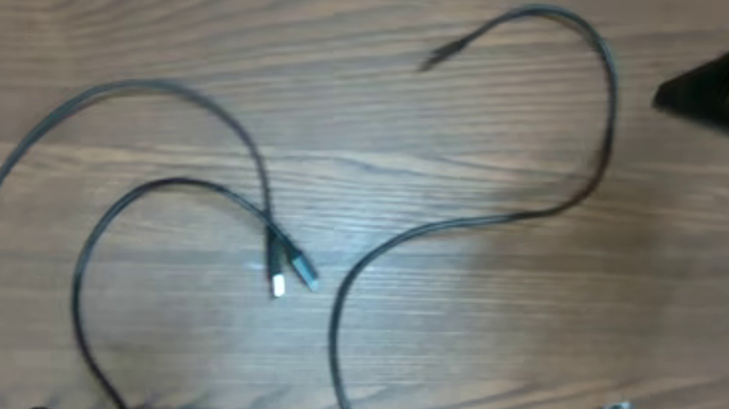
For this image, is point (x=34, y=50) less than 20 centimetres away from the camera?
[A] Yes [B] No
B
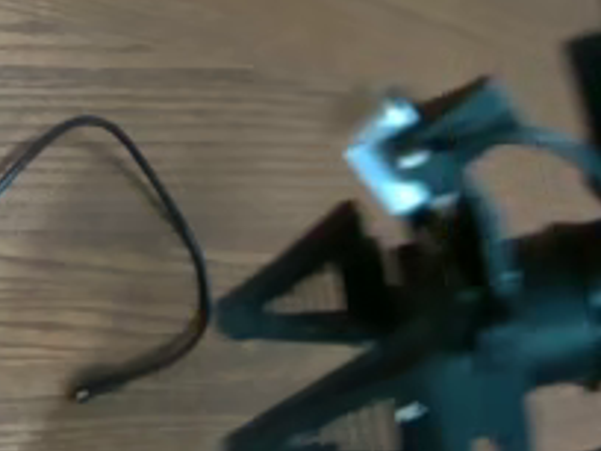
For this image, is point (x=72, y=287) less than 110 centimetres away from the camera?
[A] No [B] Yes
B
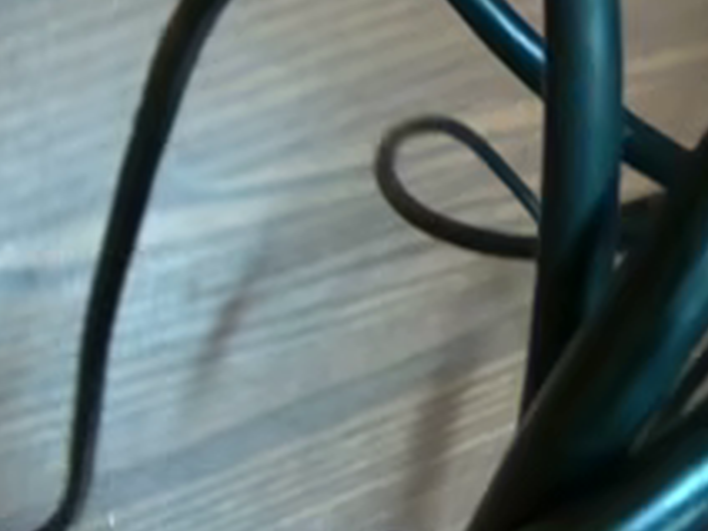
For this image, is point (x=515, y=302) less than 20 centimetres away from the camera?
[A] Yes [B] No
B
